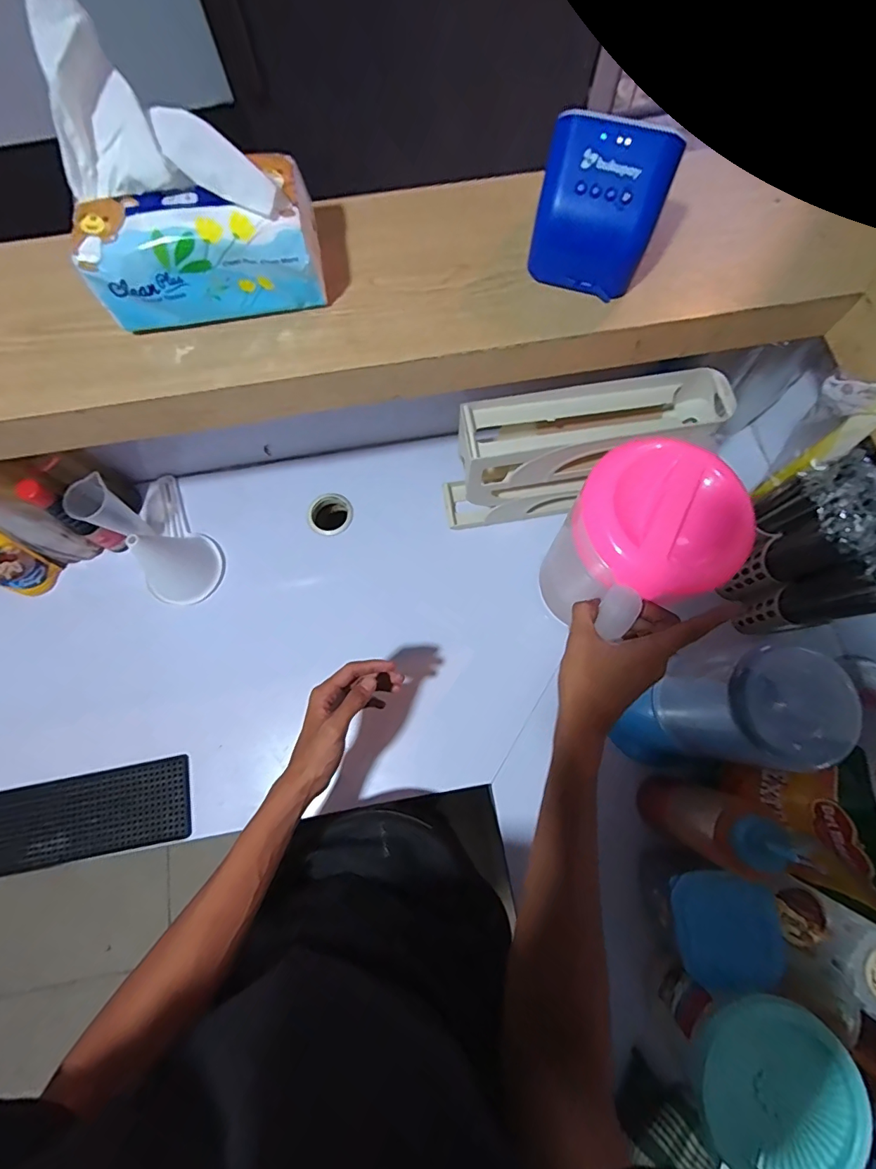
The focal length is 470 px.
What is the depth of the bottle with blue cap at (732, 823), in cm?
47.3
